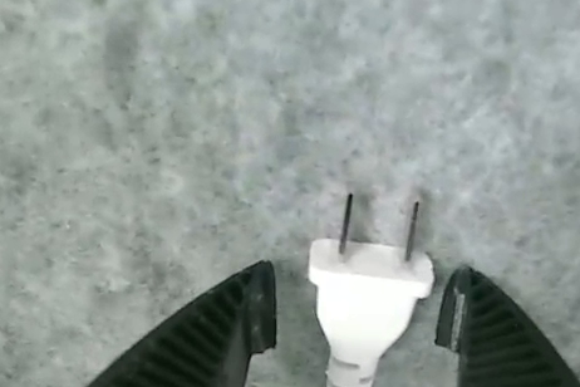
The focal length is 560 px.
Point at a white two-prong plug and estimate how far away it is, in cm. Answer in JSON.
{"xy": [372, 284], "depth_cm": 11.5}
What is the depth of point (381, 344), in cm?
12.2
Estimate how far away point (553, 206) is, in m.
0.109
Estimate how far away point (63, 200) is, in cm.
12.3
